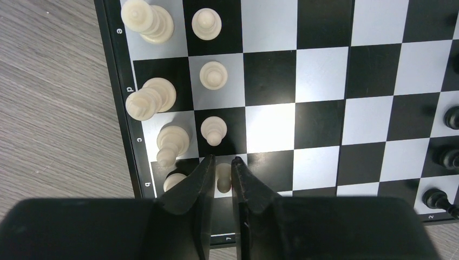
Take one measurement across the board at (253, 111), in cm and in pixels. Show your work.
True span ≈ 21.3 cm
Edge pixels: (117, 111), (445, 111)
Apparent span = 445 - 117 = 328 px
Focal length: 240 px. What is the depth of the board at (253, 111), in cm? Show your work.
Distance = focal length * true span / apparent span = 240 * 21.3 / 328 = 15.6 cm
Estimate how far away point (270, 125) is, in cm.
15.0
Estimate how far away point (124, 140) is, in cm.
14.8
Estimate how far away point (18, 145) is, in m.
0.159
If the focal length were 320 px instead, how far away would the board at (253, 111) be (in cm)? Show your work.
Distance = focal length * true span / apparent span = 320 * 21.3 / 328 = 20.8 cm
